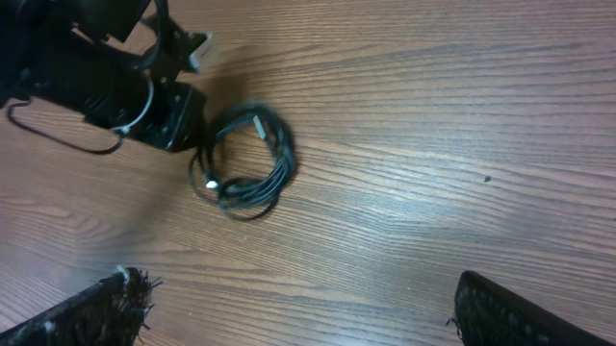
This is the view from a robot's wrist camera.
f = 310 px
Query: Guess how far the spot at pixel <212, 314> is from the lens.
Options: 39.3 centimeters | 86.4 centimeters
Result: 39.3 centimeters
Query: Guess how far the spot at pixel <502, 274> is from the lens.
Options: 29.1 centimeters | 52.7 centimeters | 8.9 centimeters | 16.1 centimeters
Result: 29.1 centimeters
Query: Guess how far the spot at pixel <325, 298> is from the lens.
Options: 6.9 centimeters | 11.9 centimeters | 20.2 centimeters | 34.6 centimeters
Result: 34.6 centimeters
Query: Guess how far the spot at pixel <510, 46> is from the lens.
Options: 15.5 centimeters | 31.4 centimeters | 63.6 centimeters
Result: 31.4 centimeters
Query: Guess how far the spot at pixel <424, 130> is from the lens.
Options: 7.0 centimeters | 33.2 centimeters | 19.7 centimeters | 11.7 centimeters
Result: 33.2 centimeters
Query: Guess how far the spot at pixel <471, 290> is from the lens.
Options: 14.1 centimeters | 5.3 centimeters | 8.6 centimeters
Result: 8.6 centimeters
